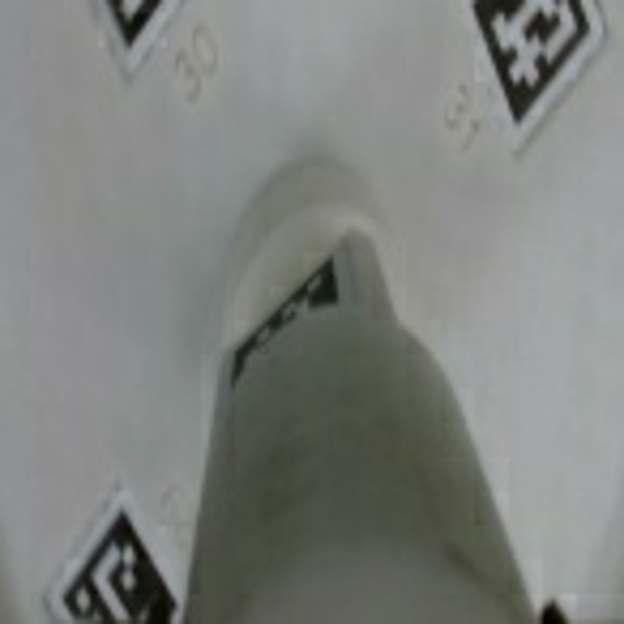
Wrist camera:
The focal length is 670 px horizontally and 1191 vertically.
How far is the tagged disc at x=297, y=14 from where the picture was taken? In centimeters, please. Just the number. 14.8
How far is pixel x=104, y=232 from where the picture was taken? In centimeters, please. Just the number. 15.1
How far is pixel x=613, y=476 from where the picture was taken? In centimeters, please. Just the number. 17.5
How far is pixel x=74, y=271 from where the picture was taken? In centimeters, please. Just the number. 15.2
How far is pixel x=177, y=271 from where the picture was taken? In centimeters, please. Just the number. 15.5
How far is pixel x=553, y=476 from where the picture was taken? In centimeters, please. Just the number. 17.3
